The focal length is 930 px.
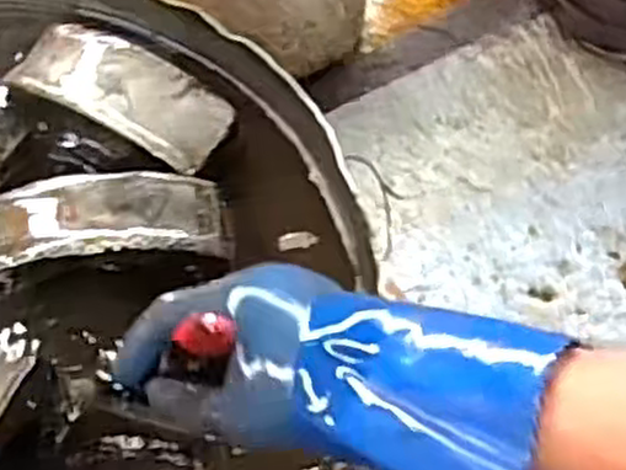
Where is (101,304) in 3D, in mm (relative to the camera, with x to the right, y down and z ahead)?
(-137, 45, 593)

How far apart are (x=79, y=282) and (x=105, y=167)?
82 mm

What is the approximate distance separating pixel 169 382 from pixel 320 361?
97 mm

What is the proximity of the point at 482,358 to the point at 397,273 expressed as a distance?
0.639 metres

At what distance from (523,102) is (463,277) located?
0.242 m

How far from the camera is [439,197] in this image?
3.442ft

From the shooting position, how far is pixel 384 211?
1.029 meters

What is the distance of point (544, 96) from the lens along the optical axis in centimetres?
112.2

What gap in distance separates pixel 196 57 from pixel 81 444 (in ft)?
0.979

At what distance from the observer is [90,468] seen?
0.546 m

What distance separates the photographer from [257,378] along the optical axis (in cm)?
41.4

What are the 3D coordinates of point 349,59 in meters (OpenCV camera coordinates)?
(0.045, -0.217, 1.160)

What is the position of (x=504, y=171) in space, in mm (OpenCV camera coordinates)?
(218, -72, 1075)

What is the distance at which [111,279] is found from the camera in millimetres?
600

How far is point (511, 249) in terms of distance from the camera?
103.1cm

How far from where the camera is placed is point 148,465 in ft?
1.810

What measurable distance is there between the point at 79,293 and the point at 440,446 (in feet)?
0.984

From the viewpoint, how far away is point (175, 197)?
0.591 meters
